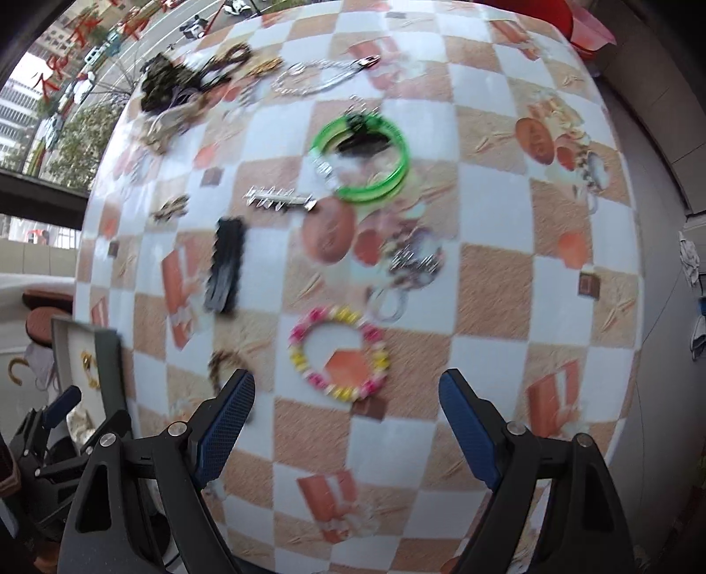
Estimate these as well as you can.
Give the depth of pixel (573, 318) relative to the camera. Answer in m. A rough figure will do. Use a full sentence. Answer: Pixel (573, 318) is at a depth of 0.16 metres.
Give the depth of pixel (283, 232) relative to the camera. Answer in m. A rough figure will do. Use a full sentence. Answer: Pixel (283, 232) is at a depth of 0.20 metres.
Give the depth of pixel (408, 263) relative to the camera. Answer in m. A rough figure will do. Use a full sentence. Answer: Pixel (408, 263) is at a depth of 0.19 metres.
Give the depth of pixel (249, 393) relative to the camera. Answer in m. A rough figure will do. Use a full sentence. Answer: Pixel (249, 393) is at a depth of 0.11 metres.
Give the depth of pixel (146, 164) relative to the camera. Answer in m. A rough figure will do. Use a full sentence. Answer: Pixel (146, 164) is at a depth of 0.24 metres.
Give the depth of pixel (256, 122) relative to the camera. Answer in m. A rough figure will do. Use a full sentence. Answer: Pixel (256, 122) is at a depth of 0.21 metres.
